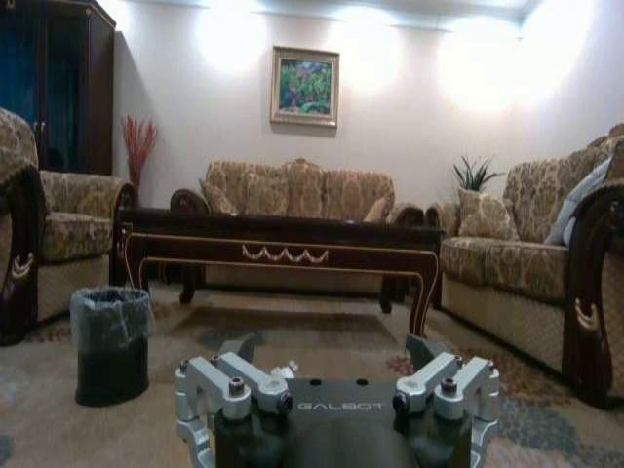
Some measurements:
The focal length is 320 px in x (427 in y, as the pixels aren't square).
Tell me the depth offset from point (18, 172) to point (208, 69). I need it in feet. Return JSON.

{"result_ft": 7.2}

Camera-to-point (528, 71) range? I need it in feet. Return JSON.

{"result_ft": 11.5}

How much farther away does point (530, 102) sit than point (576, 22)? I need it in feet. Return JSON.

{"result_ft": 1.7}

distance camera point (367, 107)
I need it in feet. Return JSON.

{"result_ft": 12.0}

Depth estimate for point (524, 221), please. I need it in feet. Return JSON.

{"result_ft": 7.7}

Please give distance of point (576, 22) from point (530, 102). I need it in feet. Return JSON.

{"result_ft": 2.1}

